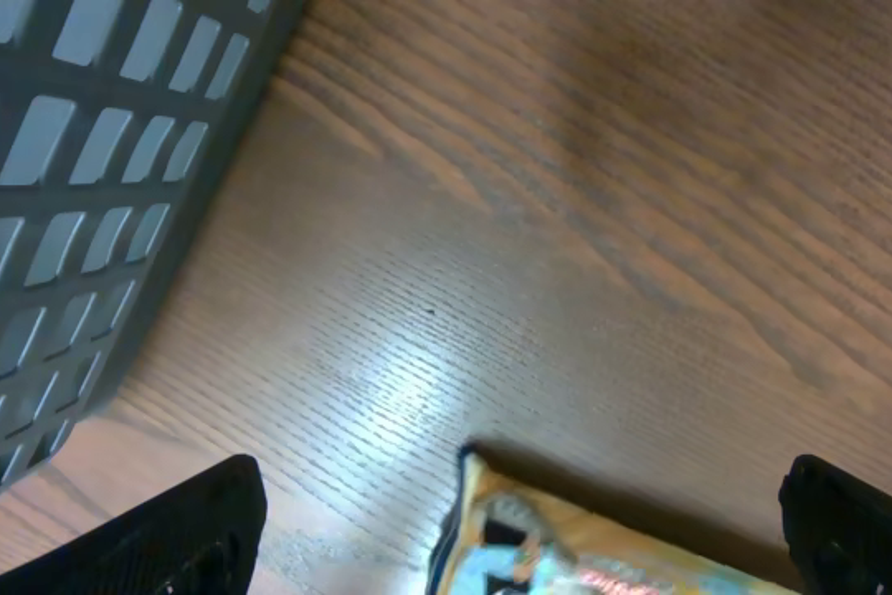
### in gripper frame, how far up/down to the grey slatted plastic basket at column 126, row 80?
0.061 m up

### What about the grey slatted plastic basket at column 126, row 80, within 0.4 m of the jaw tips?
Yes

